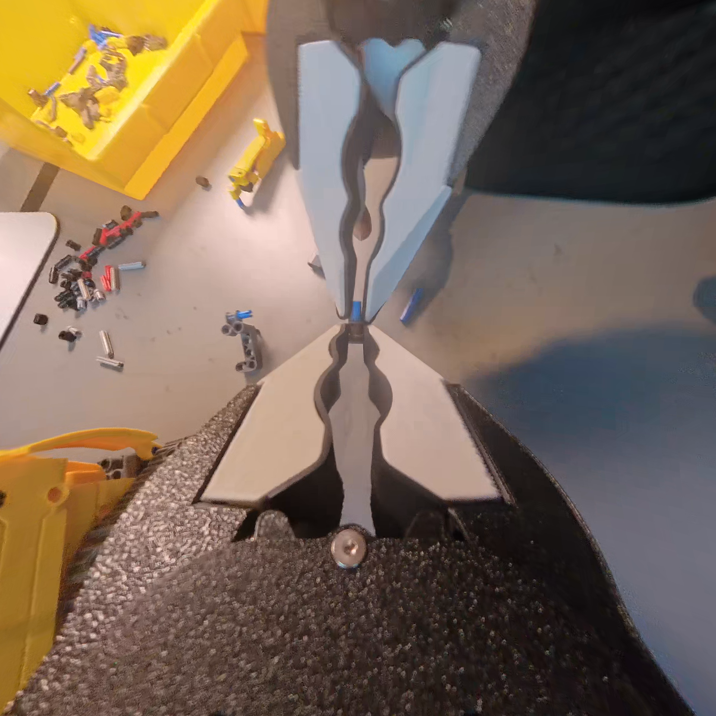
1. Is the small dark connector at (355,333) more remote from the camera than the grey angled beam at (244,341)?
No.
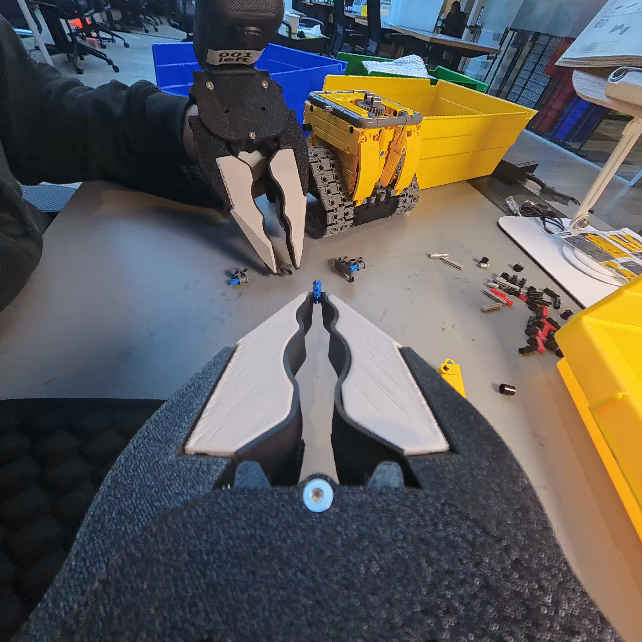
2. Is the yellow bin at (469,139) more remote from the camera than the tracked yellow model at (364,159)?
Yes.
